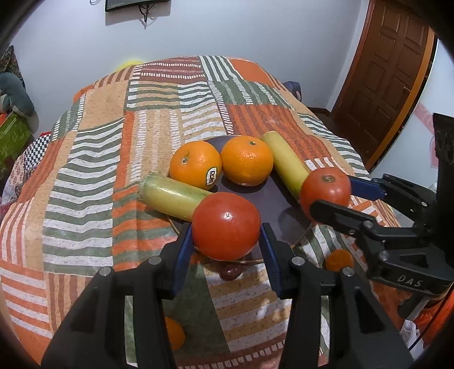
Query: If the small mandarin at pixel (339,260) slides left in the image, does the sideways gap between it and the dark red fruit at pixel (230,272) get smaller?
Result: yes
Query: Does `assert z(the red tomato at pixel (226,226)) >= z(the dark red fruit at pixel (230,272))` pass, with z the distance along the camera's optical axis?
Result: no
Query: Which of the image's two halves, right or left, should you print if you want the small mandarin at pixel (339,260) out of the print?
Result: left
